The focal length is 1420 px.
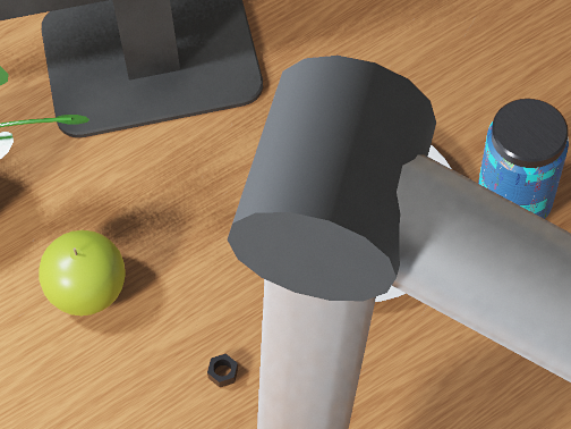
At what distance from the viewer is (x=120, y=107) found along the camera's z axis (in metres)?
1.476

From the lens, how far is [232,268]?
1.391 m

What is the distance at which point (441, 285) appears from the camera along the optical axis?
670 millimetres

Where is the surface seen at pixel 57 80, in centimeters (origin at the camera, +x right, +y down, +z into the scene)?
(-24.1, -14.2, 149.5)

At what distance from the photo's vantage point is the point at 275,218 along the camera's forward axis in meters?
0.649

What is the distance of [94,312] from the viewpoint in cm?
134.2

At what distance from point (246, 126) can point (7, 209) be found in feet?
0.847

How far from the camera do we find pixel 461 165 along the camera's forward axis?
56.81 inches

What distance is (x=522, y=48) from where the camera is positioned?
1.512 m

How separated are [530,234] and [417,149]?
6.7 centimetres

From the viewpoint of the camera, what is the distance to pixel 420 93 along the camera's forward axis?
2.261 feet

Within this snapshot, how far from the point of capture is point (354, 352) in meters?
0.822

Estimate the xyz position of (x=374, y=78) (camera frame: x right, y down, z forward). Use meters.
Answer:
(0.042, -0.064, 0.675)

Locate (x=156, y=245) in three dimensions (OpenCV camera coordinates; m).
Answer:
(-0.127, 0.031, 1.406)
